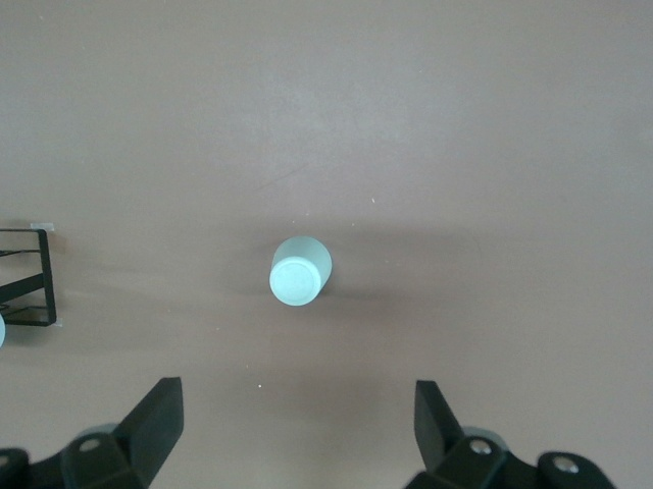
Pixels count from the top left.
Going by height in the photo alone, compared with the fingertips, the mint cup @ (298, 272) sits higher.
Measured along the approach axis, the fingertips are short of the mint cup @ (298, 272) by 27 cm.
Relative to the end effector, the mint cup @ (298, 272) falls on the left.
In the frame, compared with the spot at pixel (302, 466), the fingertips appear higher.
